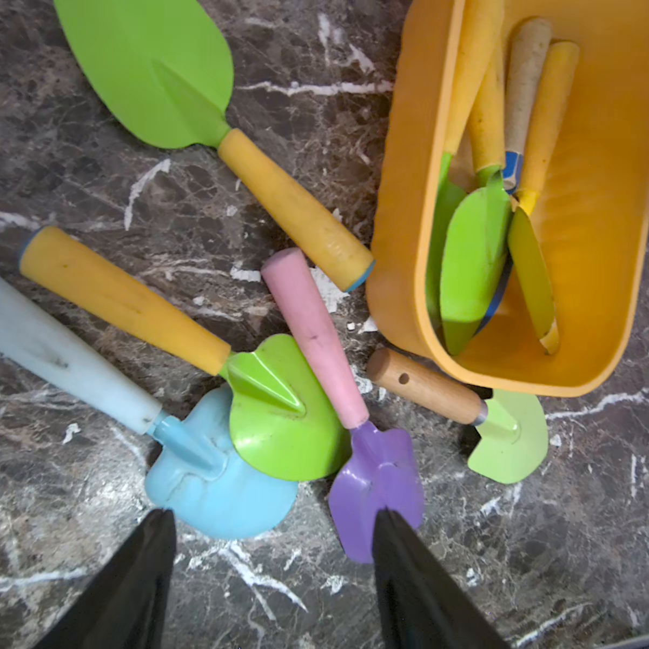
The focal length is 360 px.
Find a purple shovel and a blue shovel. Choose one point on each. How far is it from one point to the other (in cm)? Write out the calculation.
Purple shovel: pixel (377, 481), depth ≈ 21.9 cm
Blue shovel: pixel (200, 481), depth ≈ 19.3 cm
Offset across the image ≈ 10.2 cm
Depth offset = 21.9 - 19.3 = 2.6 cm
Total distance = √(offset across the image² + depth offset²) = √(10.2² + 2.6²) = 10.5 cm
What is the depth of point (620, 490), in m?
0.336
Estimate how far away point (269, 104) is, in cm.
21.1
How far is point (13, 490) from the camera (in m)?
0.182
